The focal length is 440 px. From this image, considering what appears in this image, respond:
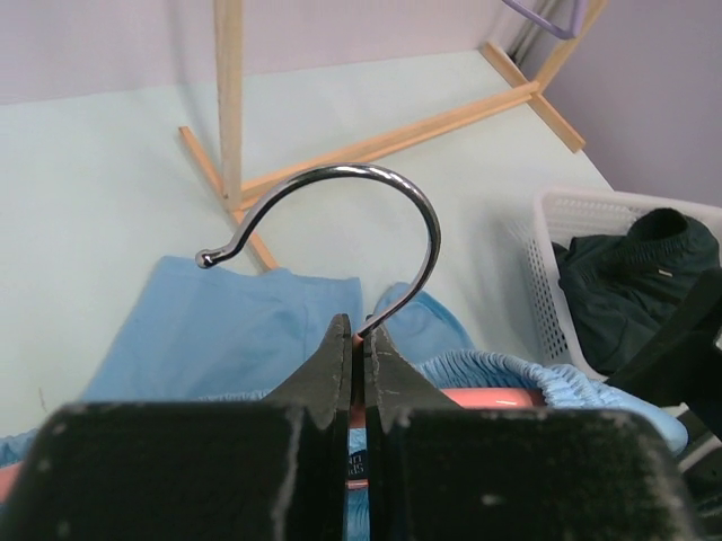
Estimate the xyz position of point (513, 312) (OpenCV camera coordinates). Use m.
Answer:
(0.200, 0.052, 0.591)

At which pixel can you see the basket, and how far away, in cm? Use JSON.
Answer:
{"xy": [551, 282], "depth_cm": 50.4}

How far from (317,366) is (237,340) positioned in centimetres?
41.2

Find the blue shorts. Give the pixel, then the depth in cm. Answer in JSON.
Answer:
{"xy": [261, 327], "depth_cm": 50.0}

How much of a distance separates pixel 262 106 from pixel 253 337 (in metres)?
0.359

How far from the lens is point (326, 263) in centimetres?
55.8

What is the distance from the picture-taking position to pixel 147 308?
1.574 feet

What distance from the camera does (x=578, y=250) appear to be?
608 millimetres

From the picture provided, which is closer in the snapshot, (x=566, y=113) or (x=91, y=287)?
(x=91, y=287)

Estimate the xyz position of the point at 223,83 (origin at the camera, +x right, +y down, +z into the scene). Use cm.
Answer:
(-12.3, -16.6, 38.2)

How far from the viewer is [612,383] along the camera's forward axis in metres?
0.303

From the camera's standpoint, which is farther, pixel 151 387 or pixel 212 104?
pixel 212 104

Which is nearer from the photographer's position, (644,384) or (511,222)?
(644,384)

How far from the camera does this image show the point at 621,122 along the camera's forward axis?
0.775 meters

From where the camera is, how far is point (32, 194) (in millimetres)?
508

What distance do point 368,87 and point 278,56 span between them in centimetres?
15.2

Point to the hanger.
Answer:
(352, 169)

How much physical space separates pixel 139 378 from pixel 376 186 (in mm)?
387

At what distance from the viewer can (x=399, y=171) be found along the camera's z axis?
0.659m

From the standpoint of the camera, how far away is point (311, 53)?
691mm

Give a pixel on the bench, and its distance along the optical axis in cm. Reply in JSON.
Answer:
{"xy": [90, 169], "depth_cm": 54.0}
